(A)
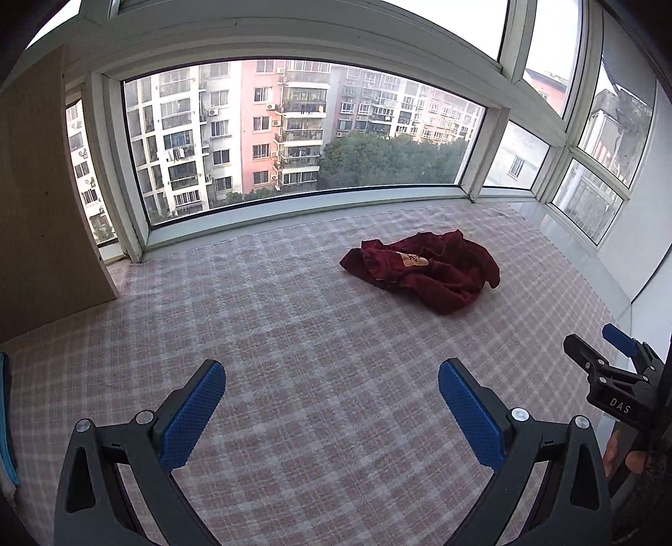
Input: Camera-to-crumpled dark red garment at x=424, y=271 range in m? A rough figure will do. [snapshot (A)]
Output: ~0.39 m
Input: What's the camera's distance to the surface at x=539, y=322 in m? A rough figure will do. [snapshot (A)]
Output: ~0.39 m
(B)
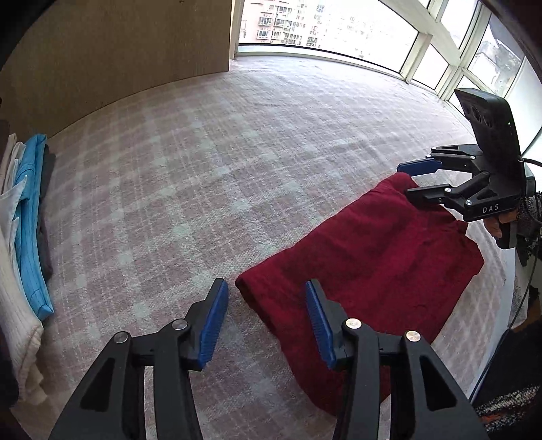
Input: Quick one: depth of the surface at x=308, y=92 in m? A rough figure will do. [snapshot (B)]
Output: ~0.29 m
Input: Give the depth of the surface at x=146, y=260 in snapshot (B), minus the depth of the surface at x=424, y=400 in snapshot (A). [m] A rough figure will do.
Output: -0.15 m
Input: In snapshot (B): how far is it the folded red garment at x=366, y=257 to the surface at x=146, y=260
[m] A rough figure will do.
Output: ~0.16 m
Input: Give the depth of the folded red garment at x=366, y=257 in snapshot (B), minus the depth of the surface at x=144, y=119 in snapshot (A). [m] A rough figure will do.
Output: -0.12 m
